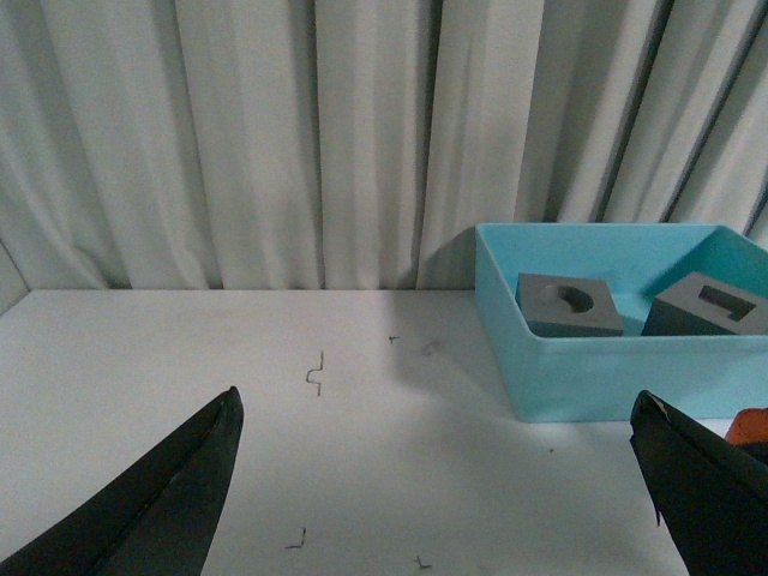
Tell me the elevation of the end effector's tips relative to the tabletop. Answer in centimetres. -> 26.1 cm.
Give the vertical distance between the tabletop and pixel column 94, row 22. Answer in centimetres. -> 30.9 cm.
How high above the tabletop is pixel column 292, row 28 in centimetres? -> 30.4 cm.
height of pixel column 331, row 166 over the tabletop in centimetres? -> 17.1 cm.
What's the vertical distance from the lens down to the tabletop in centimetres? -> 33.3 cm.
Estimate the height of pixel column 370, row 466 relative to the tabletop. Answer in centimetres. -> 0.0 cm.
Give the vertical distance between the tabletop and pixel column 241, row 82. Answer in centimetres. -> 25.7 cm.
